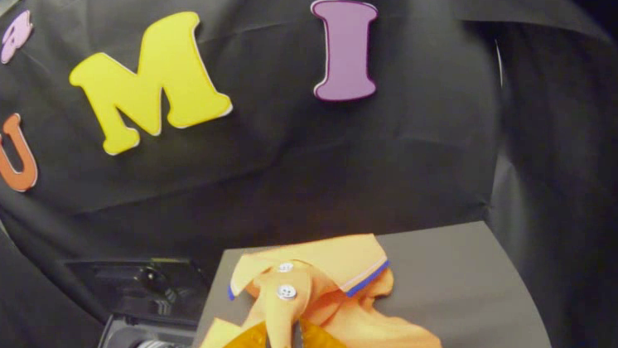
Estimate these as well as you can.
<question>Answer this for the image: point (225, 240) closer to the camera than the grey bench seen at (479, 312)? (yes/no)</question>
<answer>No</answer>
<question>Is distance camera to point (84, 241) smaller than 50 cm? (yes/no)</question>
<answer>No</answer>
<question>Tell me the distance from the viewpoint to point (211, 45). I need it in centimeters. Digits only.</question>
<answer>48</answer>
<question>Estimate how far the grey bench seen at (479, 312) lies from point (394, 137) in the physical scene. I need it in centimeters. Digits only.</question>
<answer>52</answer>
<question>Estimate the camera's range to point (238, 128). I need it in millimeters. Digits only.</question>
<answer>591</answer>
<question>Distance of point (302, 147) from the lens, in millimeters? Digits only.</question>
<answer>636</answer>
